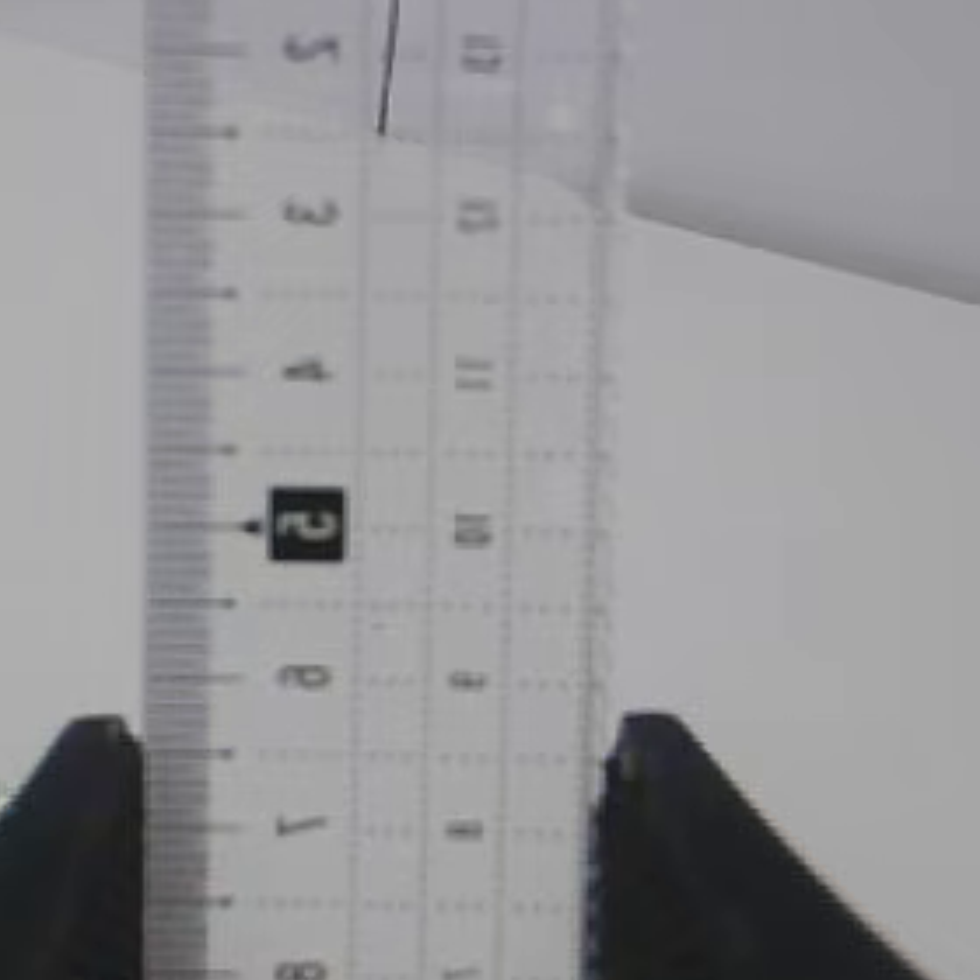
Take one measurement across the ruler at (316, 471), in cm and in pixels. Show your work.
Actual span ~ 3.0 cm
Edge pixels: (148, 471), (603, 473)
Span in the image = sqrt((603 - 148)**2 + (473 - 471)**2) = 455 px
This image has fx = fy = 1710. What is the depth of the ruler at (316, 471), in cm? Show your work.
Depth = focal length * actual span / span in the image = 1710 * 3.0 / 455 = 11.3 cm
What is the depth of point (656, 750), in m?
0.109
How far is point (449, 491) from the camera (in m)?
0.113
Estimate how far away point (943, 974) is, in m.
0.410
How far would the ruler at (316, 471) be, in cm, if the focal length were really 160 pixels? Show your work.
Depth = focal length * actual span / span in the image = 160 * 3.0 / 455 = 1.1 cm
